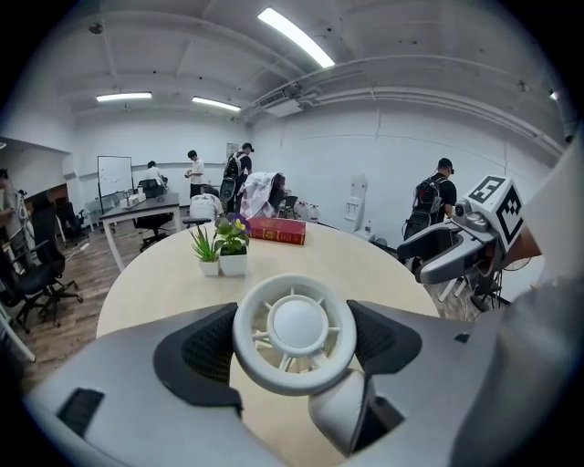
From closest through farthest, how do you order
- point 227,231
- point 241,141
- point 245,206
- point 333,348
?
point 333,348, point 227,231, point 245,206, point 241,141

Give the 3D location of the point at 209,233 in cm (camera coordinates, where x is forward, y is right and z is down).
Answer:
(58.3, -38.2, -0.8)

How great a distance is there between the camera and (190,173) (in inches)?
116.85

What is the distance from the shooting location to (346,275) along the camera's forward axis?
1.295 ft

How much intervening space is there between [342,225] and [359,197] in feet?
2.103

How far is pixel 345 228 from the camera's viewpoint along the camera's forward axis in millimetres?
2656

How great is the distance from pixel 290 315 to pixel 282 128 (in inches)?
184.07

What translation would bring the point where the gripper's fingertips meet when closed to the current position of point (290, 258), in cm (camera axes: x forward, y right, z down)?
(34.7, -1.3, 2.7)

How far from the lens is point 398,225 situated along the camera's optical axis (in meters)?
2.110

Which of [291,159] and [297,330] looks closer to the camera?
[297,330]

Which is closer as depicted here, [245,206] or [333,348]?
[333,348]

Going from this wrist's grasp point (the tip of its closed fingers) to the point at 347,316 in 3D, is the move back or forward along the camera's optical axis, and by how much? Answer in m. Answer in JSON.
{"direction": "back", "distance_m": 0.035}

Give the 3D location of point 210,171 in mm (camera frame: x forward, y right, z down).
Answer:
(4097, -2809, -2162)

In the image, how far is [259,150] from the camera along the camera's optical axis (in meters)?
4.244

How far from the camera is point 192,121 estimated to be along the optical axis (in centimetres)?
301.4

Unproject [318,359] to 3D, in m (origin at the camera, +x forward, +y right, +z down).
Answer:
(0.057, 0.014, 0.065)

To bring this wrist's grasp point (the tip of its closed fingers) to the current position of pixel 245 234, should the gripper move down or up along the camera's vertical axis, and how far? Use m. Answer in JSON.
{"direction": "up", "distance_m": 0.053}

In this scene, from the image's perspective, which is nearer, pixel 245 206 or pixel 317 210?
pixel 245 206

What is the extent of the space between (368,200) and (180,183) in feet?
17.022

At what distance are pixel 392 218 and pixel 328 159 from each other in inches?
72.51

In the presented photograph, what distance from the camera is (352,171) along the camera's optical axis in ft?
8.240

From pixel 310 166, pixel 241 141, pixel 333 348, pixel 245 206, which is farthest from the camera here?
pixel 241 141

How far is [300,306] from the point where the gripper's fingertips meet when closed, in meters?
0.031

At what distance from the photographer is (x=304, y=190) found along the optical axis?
3.352 meters

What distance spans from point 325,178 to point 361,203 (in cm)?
103.7

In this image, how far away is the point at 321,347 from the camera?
0.062m

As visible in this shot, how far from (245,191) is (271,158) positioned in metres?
3.404
